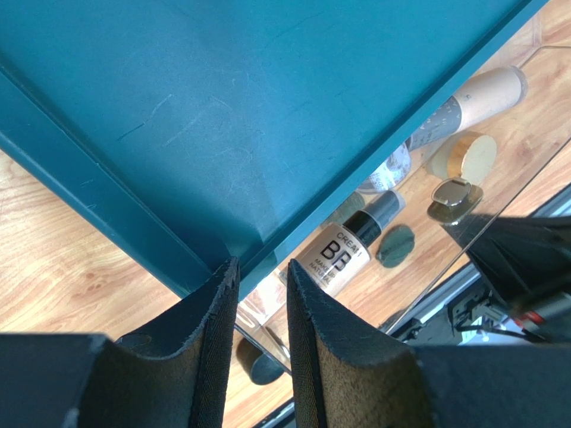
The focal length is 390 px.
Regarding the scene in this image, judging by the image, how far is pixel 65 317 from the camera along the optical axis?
283mm

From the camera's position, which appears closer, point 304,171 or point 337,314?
point 337,314

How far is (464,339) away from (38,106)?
668 mm

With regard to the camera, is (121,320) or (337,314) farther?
(121,320)

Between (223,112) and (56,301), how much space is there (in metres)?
0.232

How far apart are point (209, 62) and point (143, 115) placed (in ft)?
0.088

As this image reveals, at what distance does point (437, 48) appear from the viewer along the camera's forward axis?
0.165 m

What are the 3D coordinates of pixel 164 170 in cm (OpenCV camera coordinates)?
(-3.9, -1.4, 12.3)

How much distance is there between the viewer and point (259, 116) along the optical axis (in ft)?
0.440

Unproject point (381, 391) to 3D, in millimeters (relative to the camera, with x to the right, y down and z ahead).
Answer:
(10, 18, 39)

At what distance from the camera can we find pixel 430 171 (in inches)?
17.29

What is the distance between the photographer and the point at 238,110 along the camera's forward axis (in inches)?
5.09

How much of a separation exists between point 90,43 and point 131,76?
0.013 metres

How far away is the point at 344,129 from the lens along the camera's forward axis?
154 millimetres

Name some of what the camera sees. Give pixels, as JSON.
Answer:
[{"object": "tan BB tube", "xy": [340, 254]}]

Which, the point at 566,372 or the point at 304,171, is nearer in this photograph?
the point at 566,372

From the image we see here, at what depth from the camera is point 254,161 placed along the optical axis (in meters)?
0.139

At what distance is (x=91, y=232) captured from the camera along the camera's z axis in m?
0.271
